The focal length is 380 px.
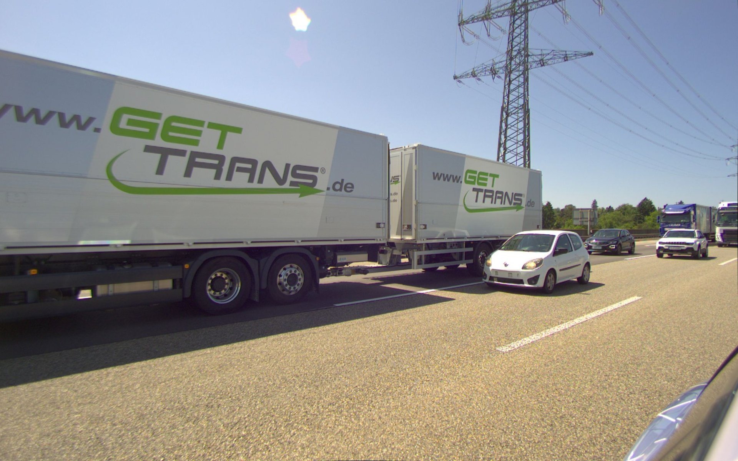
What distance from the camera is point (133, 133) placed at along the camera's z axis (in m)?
5.72

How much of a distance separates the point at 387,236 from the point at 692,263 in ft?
49.6

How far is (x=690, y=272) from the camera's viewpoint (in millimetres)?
12995

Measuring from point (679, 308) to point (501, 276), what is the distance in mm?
3487

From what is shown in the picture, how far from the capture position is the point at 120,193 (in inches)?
221

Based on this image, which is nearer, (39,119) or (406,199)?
(39,119)

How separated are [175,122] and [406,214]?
597 centimetres

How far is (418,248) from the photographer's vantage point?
11720mm

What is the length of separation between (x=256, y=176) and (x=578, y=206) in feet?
144

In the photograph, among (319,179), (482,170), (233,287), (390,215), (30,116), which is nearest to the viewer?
(30,116)

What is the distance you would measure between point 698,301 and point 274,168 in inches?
352

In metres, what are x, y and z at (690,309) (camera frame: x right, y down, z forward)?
(6.06, 1.49, 7.08)

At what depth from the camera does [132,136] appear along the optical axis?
581 centimetres

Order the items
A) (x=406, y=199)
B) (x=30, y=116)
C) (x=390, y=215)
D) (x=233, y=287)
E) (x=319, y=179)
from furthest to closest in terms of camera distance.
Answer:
(x=406, y=199) → (x=390, y=215) → (x=319, y=179) → (x=233, y=287) → (x=30, y=116)

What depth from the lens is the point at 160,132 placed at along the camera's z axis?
5967mm

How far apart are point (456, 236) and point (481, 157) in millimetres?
2651

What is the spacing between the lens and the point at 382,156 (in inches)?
356

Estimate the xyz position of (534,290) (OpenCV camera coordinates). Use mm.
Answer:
(4137, 1510, 9252)

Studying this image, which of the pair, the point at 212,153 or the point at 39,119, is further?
the point at 212,153

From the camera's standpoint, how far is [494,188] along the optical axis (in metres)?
12.4

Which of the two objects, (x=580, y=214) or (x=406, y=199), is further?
(x=580, y=214)

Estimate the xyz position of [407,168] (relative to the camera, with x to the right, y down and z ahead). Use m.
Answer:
(1.14, -1.47, 10.16)

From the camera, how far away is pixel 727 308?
7207mm
